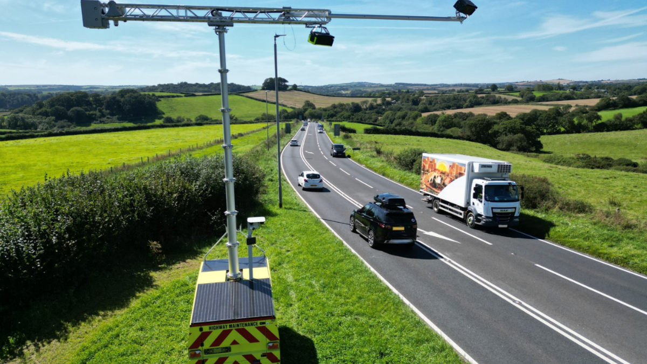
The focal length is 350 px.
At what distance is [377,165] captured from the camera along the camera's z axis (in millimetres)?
38531

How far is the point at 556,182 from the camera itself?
35.0 m

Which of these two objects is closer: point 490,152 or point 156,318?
point 156,318

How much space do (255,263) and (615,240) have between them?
1515 cm

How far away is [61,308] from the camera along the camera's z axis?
859 centimetres

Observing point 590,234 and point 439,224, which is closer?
point 590,234

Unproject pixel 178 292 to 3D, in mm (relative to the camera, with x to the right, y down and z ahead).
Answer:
(-3974, 3019, 9688)

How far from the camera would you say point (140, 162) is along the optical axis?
40875 mm

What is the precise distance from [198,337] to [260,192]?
16.2 meters

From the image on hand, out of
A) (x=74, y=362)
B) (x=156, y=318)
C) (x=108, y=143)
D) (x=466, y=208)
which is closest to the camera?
(x=74, y=362)

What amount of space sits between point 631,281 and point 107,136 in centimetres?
7939

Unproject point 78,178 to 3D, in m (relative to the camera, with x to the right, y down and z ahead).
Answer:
(-9.47, -0.15, 13.63)

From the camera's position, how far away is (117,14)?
6.09 meters

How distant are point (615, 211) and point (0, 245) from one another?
77.3 ft

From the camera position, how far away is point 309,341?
305 inches

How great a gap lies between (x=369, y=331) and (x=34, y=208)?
9.50 metres

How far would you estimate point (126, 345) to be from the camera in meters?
7.35

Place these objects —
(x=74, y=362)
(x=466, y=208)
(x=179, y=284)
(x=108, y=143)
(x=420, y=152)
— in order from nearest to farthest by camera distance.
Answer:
(x=74, y=362), (x=179, y=284), (x=466, y=208), (x=420, y=152), (x=108, y=143)

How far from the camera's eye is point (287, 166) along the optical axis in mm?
39844

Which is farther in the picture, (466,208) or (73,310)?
(466,208)

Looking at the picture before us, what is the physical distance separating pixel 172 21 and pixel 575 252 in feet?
54.5

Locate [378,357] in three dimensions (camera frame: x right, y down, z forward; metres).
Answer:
(1.13, 3.58, 7.22)

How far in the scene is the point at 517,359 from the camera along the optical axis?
24.7 feet
